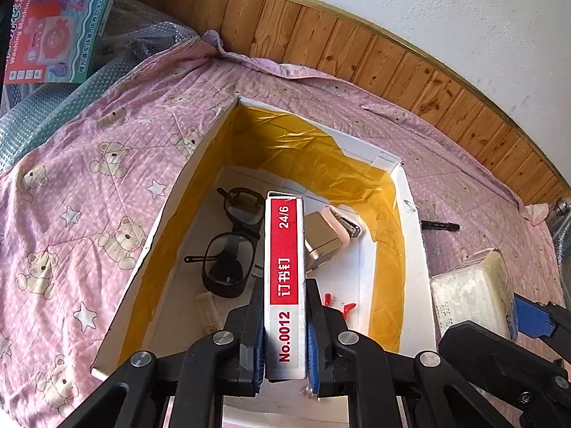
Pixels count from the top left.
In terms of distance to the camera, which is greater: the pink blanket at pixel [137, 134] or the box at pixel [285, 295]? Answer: the pink blanket
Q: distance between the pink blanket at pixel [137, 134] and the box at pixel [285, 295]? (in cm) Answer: 36 cm
